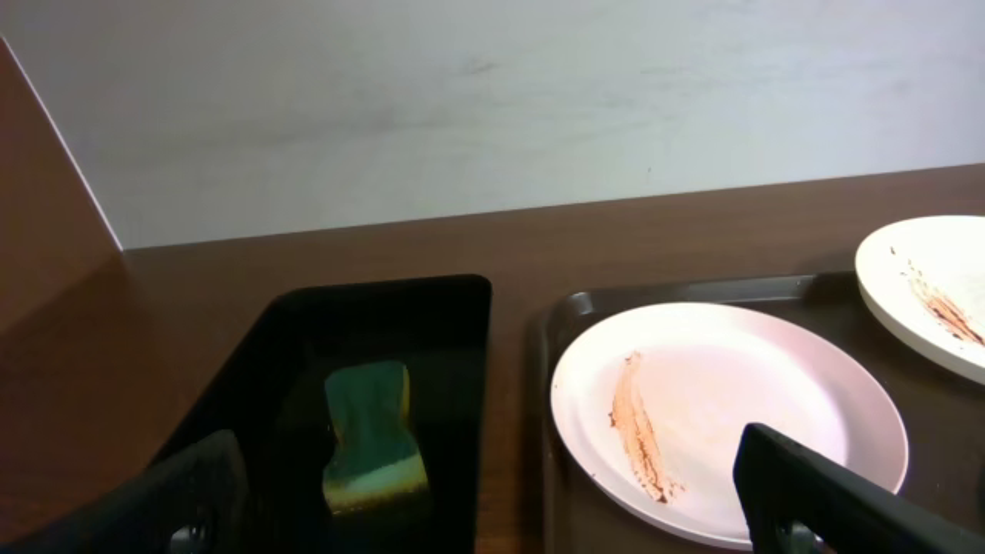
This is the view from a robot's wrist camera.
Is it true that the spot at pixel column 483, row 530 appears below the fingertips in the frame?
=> Yes.
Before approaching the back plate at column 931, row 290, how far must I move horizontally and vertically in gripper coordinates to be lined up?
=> Right: 32.0 cm and down: 9.5 cm.
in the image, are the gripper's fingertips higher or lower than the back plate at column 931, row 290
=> Lower.
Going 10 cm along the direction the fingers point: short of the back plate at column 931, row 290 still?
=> Yes.
